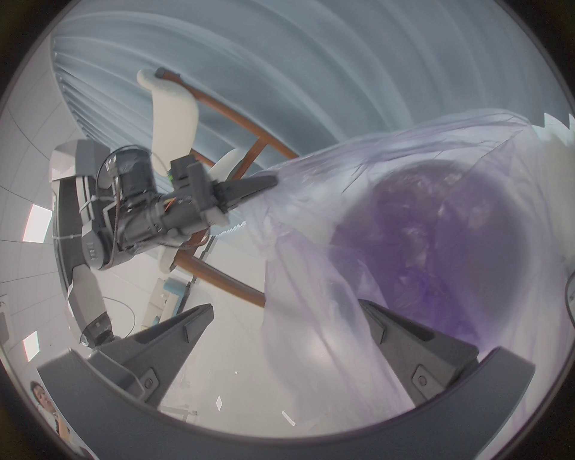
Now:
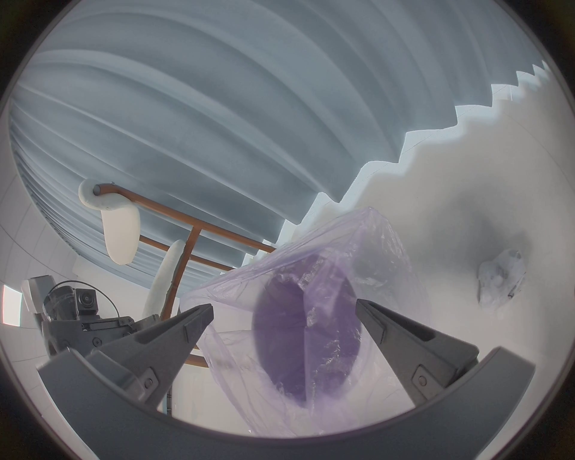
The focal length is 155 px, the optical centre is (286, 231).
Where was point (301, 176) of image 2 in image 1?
[388, 118]
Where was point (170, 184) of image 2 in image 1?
[238, 95]
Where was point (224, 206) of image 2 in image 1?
[293, 132]
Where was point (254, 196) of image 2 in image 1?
[334, 124]
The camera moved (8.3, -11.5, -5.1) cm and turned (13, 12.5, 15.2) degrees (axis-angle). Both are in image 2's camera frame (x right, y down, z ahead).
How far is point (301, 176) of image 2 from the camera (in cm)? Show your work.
Same point in image 1: (388, 118)
Lens distortion: too large to triangulate
Depth by eye ~ 53.7 cm
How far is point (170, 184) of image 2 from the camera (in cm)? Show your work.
Same point in image 1: (238, 95)
Lens distortion: too large to triangulate
Depth by eye ~ 48.3 cm
